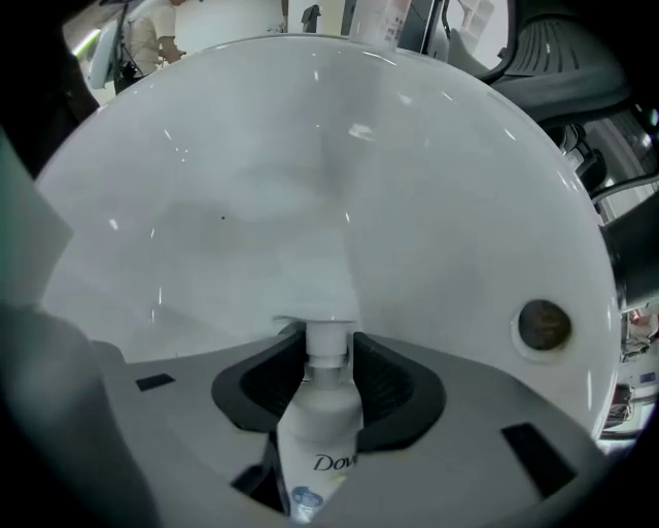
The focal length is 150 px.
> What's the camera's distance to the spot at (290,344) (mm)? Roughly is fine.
81 mm.
